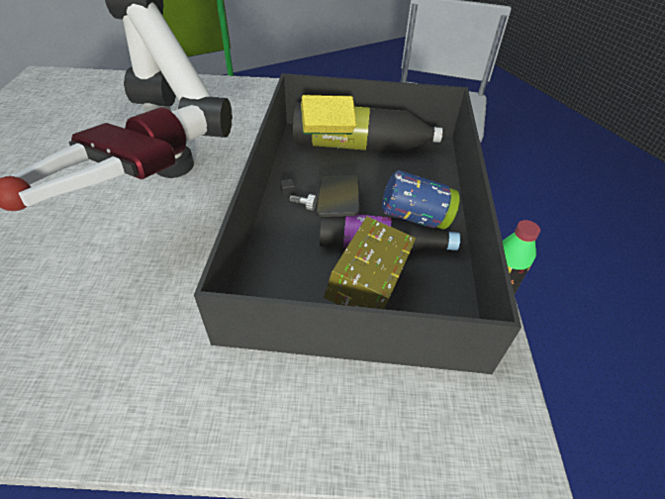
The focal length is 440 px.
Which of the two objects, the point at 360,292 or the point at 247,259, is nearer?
the point at 360,292

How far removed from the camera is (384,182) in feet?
2.91

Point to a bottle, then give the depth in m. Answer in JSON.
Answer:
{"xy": [373, 132], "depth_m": 0.898}

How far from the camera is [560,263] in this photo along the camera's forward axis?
2.00 m

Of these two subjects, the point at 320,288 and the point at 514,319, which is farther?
the point at 320,288

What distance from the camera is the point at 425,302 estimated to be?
0.69m

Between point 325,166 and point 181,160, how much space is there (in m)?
0.29

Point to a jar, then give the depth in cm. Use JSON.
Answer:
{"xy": [420, 200], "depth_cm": 68.8}

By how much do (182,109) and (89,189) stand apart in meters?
0.33

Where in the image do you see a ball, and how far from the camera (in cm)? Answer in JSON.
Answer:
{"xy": [9, 193], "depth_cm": 48.2}

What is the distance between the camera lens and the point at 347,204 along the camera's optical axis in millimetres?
737

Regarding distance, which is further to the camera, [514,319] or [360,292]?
[360,292]

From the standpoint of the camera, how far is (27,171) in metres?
0.53

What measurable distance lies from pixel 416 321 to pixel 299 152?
1.771ft

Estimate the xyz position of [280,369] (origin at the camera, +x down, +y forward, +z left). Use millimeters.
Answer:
(167, 606, 72)

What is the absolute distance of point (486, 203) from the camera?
2.262ft

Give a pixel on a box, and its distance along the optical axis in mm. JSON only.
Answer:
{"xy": [369, 266], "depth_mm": 603}

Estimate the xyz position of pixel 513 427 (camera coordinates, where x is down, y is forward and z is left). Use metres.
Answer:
(0.228, 0.559, -0.232)

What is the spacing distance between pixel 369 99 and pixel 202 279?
60.1 cm

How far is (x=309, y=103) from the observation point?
2.815 ft

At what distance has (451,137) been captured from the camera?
1007 mm
